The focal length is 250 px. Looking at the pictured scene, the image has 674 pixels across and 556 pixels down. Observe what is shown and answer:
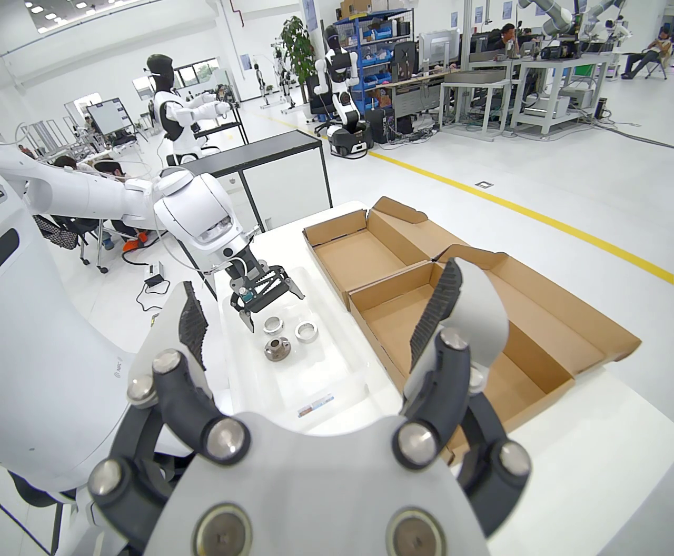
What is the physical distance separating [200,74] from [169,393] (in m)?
7.056

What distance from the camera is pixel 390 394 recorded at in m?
0.431

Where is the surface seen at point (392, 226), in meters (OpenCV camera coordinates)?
(0.189, -0.117, 0.715)

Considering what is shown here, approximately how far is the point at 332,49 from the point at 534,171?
9.698 ft

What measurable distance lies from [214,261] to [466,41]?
5.292 meters

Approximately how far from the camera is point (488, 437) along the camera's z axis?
2.47 inches

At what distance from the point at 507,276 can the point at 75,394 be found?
2.857 feet

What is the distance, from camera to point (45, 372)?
0.953 ft

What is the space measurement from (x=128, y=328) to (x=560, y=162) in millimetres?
4173

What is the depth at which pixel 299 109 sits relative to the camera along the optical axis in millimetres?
5064

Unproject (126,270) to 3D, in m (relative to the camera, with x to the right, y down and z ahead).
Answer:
(-1.818, 0.034, 2.278)

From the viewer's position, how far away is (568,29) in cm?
250.2

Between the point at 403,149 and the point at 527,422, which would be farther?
the point at 403,149

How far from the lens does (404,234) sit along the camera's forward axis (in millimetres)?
673

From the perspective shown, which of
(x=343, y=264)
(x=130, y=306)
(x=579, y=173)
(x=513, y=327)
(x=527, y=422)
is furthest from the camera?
(x=579, y=173)

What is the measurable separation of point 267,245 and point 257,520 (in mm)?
863

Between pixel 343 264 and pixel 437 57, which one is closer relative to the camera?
pixel 343 264

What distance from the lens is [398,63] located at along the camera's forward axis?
3514mm

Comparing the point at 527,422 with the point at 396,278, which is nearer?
the point at 527,422

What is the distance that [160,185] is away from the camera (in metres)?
0.377

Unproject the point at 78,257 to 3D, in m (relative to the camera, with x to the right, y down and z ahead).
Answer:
(-2.747, -0.112, 2.725)

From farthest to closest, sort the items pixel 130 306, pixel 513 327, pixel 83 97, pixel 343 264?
pixel 83 97 > pixel 130 306 > pixel 343 264 > pixel 513 327

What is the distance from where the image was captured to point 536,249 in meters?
1.658
